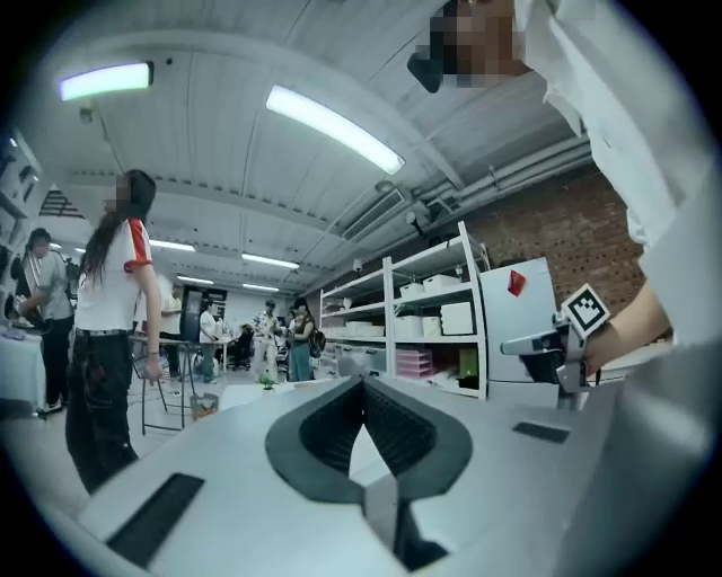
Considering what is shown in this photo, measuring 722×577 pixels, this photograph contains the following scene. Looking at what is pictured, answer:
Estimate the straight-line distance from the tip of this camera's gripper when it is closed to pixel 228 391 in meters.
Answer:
0.960

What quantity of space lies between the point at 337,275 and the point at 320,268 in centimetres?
65.9

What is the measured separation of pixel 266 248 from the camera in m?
3.597

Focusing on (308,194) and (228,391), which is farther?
(308,194)

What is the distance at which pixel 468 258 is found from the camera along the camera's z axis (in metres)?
1.282

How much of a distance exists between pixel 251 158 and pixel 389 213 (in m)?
1.911

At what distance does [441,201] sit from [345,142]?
50.83 inches

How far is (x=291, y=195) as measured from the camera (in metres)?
2.145

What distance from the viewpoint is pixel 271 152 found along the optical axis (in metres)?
1.455

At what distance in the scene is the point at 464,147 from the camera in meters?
1.351

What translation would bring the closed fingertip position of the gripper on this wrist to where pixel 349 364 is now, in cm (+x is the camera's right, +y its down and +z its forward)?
(-12.6, 82.5, 181.1)

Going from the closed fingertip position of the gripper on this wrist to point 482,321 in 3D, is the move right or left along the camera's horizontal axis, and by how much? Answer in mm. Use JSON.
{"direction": "right", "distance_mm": 942}

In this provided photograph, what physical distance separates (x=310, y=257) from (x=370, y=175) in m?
2.745

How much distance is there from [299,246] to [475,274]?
11.168 ft

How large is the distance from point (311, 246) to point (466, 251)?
3.050 metres

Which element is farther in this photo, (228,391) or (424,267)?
(424,267)

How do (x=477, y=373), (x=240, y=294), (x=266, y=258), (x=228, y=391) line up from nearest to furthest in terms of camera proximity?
1. (x=228, y=391)
2. (x=477, y=373)
3. (x=266, y=258)
4. (x=240, y=294)

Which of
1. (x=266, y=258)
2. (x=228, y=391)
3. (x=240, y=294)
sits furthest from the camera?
(x=240, y=294)

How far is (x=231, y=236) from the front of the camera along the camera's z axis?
2.954 meters

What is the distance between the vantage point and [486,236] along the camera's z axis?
1.711 m

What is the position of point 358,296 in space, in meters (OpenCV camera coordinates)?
(-0.021, 0.133, 3.623)

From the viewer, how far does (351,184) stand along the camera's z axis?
2.007 metres

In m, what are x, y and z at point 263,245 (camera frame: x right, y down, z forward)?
(-2.148, -1.030, 3.459)

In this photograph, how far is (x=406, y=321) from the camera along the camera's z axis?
5.761 feet

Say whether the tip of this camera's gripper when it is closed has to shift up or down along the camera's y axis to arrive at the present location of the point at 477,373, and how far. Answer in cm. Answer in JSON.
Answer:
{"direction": "down", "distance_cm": 69.2}

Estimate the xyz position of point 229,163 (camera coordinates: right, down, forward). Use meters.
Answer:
(-1.561, -1.535, 1.461)
